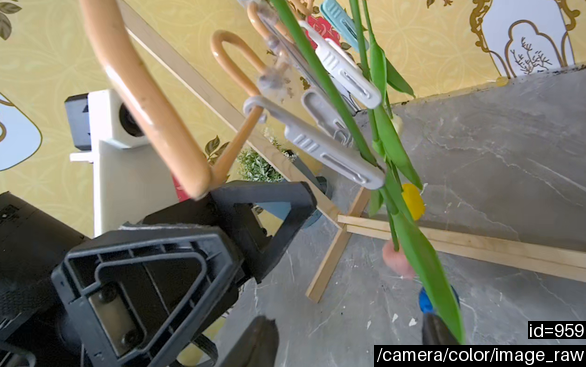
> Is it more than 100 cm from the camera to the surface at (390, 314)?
nope
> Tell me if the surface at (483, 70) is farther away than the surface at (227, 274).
yep
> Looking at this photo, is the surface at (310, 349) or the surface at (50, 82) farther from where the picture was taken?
surface at (50, 82)
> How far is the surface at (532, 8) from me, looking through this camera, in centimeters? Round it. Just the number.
44
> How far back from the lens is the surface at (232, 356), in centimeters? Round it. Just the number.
9
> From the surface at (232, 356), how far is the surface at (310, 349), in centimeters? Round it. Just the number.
47
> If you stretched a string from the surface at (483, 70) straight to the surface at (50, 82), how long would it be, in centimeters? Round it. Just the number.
83
